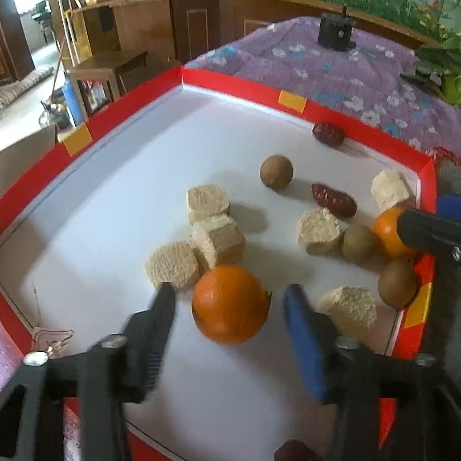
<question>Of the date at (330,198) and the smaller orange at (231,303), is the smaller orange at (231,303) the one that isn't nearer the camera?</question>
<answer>no</answer>
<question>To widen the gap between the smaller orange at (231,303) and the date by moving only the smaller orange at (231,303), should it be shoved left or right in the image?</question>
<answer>left</answer>
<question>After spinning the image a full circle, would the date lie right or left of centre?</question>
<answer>right</answer>
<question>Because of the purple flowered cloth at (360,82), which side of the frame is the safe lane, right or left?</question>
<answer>left</answer>
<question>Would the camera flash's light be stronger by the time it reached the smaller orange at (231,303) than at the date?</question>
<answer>yes</answer>
